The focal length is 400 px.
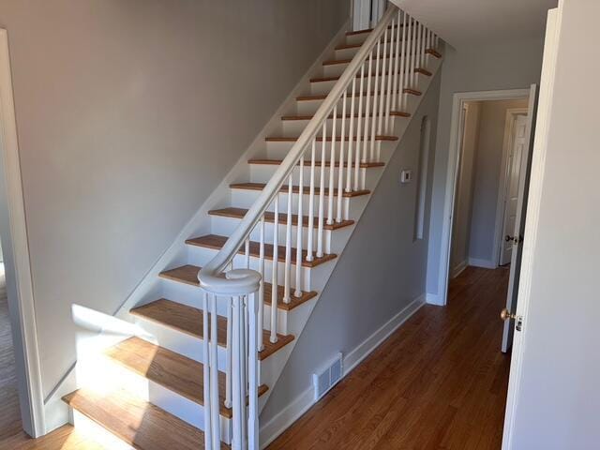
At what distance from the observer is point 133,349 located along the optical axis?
248cm

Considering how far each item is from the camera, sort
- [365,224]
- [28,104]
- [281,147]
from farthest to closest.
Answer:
[281,147] → [365,224] → [28,104]

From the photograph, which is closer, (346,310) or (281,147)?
(346,310)

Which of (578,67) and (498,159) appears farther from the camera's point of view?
(498,159)

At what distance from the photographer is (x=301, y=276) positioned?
236 centimetres

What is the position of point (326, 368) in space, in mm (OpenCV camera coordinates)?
(171, 920, 2570)

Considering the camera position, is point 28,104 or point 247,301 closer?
point 247,301

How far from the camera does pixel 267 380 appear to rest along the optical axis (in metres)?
2.09

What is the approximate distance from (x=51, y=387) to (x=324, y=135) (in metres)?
2.08

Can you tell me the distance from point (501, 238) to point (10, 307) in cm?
554

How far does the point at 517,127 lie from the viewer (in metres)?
5.46

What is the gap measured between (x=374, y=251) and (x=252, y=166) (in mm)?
1212

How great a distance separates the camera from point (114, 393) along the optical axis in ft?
7.61

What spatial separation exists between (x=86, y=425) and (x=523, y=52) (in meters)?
4.18

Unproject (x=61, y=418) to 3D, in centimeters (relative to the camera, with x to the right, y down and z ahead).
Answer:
(-134, 109, 226)

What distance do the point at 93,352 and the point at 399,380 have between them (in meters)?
1.99

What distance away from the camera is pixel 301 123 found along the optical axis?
11.4 ft

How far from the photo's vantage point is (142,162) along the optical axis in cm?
255

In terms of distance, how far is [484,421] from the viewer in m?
2.35

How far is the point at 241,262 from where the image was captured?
8.47 feet

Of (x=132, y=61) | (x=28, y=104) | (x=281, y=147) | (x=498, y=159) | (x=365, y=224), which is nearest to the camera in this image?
(x=28, y=104)

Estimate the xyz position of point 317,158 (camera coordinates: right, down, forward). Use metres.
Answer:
(0.14, -0.52, 3.15)

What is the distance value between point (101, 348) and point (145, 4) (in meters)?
2.13
